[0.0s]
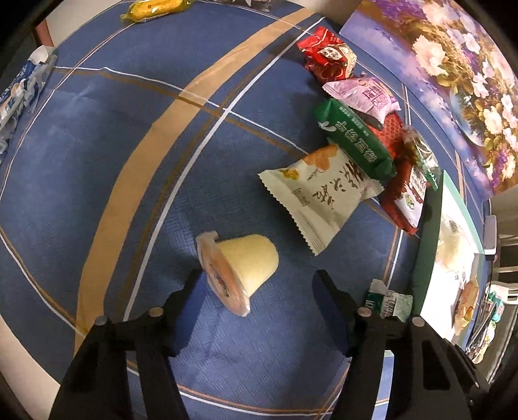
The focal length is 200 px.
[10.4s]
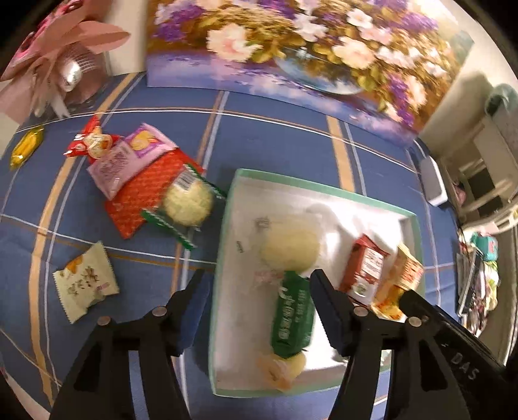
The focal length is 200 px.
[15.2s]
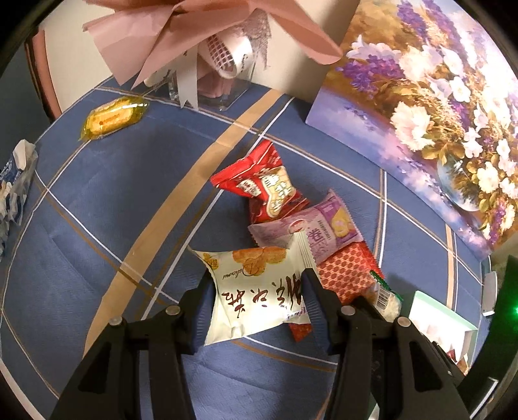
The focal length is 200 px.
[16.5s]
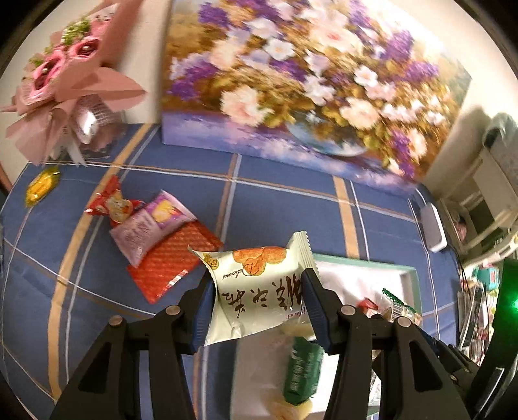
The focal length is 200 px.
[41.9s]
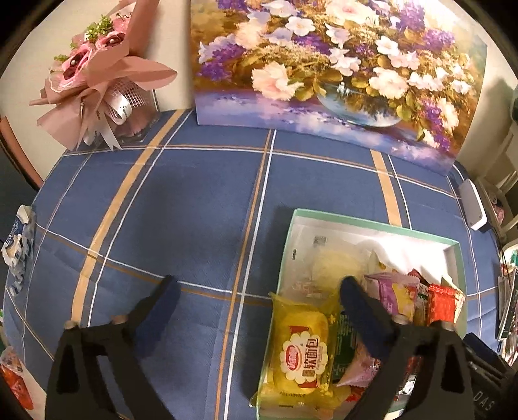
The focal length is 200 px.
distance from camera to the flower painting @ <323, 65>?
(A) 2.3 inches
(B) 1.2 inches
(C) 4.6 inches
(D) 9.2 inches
(D)
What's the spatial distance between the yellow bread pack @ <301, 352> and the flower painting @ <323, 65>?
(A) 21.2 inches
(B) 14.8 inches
(B)
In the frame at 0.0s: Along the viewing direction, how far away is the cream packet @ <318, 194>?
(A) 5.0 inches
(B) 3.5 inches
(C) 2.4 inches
(A)
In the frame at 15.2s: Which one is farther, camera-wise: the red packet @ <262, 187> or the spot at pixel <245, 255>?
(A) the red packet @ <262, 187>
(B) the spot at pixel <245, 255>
(A)
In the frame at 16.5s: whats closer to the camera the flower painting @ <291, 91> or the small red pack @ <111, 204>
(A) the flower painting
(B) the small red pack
(B)
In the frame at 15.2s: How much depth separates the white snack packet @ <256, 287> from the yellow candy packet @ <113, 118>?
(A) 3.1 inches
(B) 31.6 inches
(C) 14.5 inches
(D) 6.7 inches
(A)
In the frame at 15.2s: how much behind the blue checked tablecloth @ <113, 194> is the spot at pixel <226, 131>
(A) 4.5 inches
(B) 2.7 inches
(B)
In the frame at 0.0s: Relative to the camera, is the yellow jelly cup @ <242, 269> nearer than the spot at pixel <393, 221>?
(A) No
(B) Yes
(B)
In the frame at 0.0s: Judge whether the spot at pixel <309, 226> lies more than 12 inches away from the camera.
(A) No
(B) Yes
(A)
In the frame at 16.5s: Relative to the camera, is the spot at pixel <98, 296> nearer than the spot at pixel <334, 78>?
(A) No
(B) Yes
(B)
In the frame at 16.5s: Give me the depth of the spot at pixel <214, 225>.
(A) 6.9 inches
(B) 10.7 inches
(B)
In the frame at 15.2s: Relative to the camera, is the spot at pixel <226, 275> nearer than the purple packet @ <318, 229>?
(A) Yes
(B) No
(A)
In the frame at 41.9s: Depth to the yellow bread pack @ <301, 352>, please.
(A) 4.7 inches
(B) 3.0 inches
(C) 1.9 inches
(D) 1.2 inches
(A)
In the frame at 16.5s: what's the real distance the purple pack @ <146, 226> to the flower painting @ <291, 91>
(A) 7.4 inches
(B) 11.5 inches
(B)
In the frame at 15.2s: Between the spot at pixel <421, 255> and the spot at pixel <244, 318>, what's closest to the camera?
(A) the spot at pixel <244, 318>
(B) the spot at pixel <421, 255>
(A)
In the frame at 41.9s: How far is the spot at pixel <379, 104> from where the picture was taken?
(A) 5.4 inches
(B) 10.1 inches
(B)
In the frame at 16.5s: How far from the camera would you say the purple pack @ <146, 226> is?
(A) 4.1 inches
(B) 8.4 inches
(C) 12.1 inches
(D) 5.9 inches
(B)
